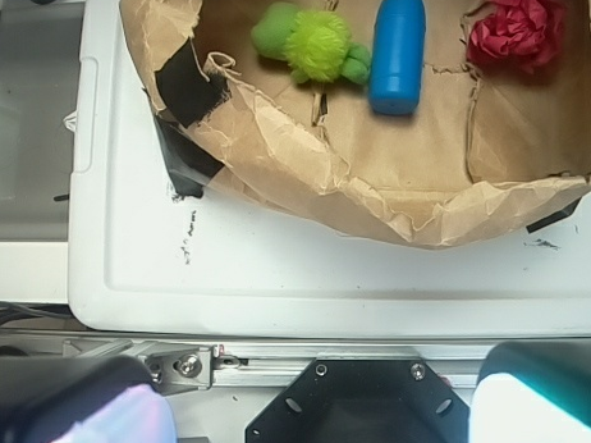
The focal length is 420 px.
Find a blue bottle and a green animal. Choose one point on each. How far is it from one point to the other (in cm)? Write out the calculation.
Blue bottle: pixel (397, 33), depth ≈ 26.1 cm
Green animal: pixel (311, 44), depth ≈ 24.5 cm
Offset across the image ≈ 5.6 cm
Depth offset = 26.1 - 24.5 = 1.6 cm
Straight-line distance = √(offset across the image² + depth offset²) = √(5.6² + 1.6²) = 5.8 cm
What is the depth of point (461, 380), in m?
0.28
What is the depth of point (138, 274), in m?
0.29
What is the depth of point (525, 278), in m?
0.28
